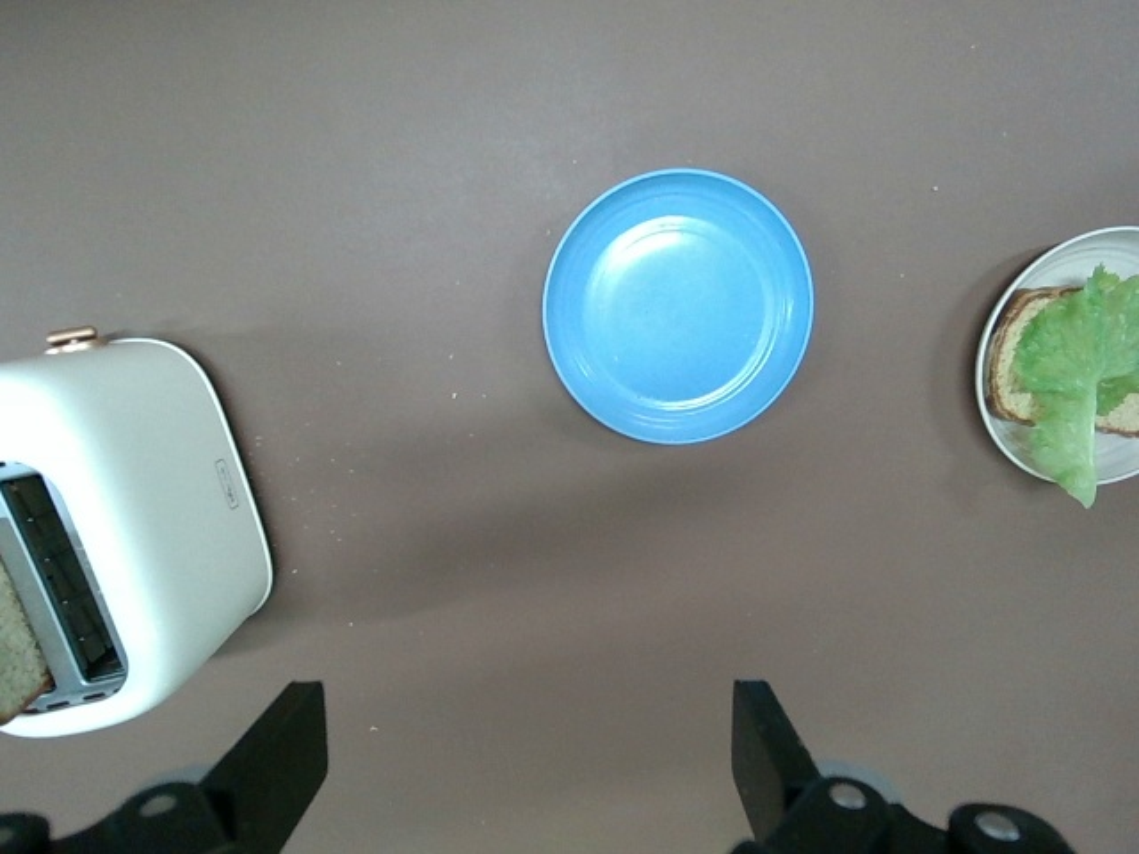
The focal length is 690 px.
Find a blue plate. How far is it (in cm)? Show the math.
Location: (678, 310)
Opposite edges: (678, 169), (678, 442)
Apparent span = 442 - 169 = 273 px
Physical span ≈ 19.7 cm
Depth = focal length × physical span / apparent span = 690 × 19.7 / 273 = 49.8 cm
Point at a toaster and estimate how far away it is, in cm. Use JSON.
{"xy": [136, 561], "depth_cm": 39.4}
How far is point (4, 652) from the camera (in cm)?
38.3
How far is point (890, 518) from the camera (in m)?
0.566
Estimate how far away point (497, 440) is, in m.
0.543
